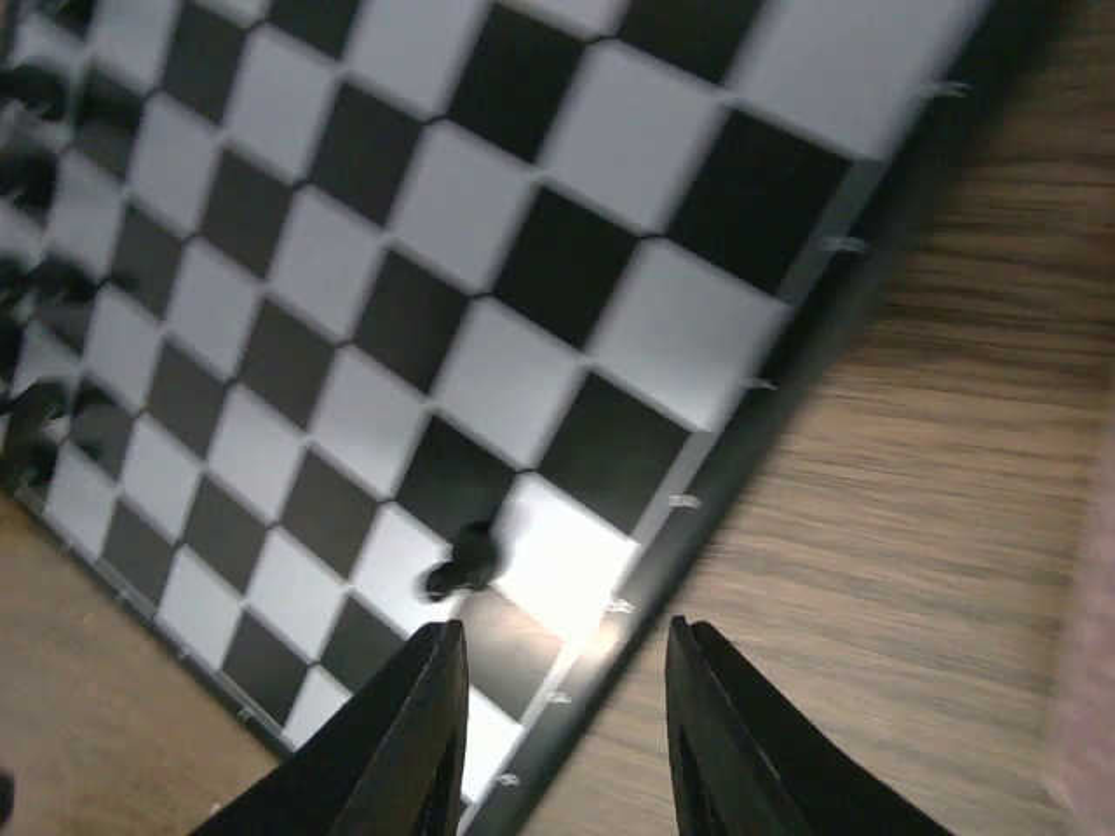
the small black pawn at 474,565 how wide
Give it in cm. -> Approximately 1.3cm
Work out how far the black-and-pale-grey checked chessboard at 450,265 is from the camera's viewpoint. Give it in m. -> Approximately 0.170m
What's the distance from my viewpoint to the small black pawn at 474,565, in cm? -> Approximately 16.7cm
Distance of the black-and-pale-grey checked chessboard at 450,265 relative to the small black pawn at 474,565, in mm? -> Approximately 75mm
